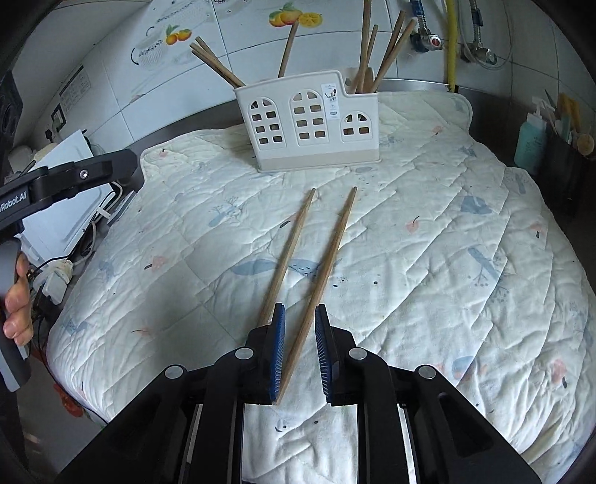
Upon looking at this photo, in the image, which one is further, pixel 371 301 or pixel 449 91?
pixel 449 91

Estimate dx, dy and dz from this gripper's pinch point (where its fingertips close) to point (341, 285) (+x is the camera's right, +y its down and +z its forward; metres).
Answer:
(0.035, -0.011, 0.051)

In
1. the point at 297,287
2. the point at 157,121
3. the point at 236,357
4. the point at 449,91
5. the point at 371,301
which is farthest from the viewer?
the point at 157,121

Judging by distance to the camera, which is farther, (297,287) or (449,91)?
(449,91)

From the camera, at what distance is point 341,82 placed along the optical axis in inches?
8.81

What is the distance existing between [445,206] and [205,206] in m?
0.316

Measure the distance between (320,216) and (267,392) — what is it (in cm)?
20.1

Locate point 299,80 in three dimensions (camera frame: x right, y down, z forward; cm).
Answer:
(0.3, -21.6, 22.7)

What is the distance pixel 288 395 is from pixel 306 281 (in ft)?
0.309

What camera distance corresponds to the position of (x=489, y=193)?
8.36 inches

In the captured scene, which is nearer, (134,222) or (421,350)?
(421,350)

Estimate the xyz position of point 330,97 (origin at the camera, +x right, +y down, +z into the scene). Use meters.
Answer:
(0.042, -0.199, 0.241)

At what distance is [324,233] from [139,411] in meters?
0.205

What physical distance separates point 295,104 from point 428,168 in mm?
206

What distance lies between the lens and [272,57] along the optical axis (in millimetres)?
325

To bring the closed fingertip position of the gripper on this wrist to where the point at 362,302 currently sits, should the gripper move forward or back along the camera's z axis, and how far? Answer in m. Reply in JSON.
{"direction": "forward", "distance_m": 0.037}

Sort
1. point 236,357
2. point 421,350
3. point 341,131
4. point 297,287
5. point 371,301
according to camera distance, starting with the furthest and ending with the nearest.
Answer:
point 341,131 > point 297,287 > point 371,301 > point 421,350 > point 236,357

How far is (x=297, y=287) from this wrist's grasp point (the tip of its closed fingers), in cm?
6.0

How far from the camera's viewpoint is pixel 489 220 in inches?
7.31

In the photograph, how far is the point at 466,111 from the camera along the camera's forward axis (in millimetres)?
311

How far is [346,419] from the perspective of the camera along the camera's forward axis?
0.112m

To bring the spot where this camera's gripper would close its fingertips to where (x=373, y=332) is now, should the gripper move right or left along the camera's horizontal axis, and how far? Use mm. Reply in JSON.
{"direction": "right", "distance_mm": 53}

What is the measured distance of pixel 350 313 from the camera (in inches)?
6.40

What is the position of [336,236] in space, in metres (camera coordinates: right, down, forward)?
(0.038, -0.016, 0.215)

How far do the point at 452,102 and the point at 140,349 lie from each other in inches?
24.82

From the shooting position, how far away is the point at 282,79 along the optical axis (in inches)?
8.99

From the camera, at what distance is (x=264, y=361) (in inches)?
2.98
